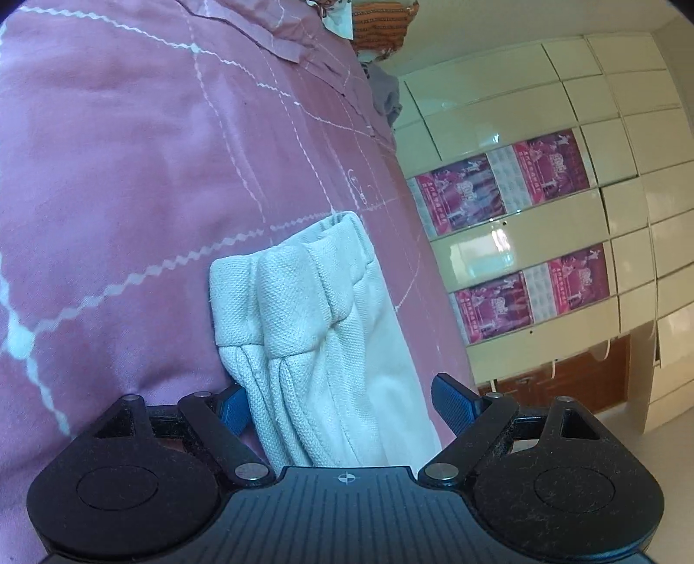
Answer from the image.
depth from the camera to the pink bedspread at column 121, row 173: 10 centimetres
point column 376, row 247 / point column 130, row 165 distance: 39 centimetres
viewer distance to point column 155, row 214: 11 centimetres
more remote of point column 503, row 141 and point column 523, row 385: Point column 523, row 385
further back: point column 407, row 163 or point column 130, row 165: Point column 407, row 163
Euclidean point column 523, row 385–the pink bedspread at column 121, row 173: 321 centimetres
